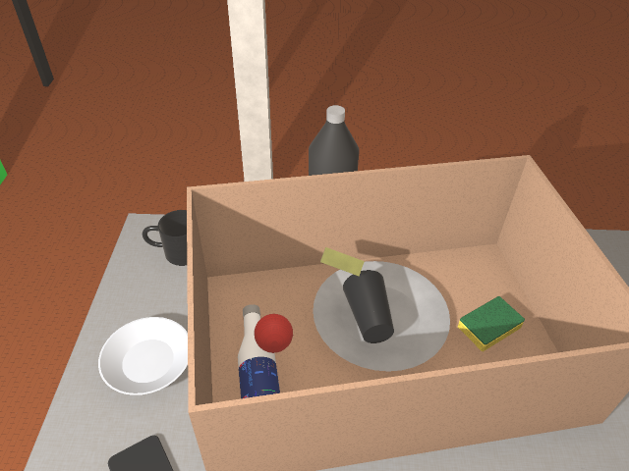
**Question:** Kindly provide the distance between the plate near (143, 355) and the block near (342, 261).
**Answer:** 36.9 cm

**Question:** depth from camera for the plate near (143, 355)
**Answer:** 91.4 cm

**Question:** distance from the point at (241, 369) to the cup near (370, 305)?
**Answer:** 23.3 cm

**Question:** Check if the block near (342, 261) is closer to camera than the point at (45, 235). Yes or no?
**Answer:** Yes

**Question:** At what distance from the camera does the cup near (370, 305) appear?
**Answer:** 90.9 cm

